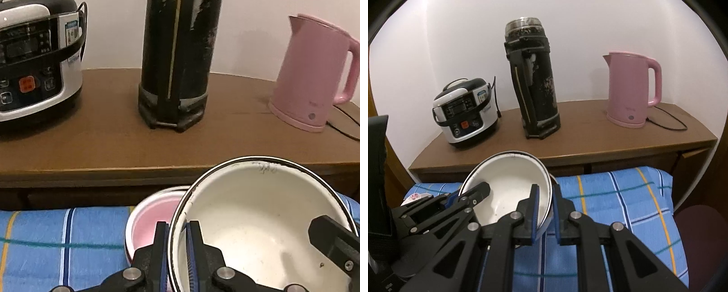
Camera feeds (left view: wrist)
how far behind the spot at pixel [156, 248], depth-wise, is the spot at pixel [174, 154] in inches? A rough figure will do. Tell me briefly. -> Just about 8 inches.
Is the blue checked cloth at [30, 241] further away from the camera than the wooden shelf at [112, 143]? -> nope
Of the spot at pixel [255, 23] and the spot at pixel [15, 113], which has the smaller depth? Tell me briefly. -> Going with the spot at pixel [15, 113].
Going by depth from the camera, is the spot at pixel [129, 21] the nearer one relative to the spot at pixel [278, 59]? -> yep
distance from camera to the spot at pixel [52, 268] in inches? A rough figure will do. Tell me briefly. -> Maybe 7 inches.
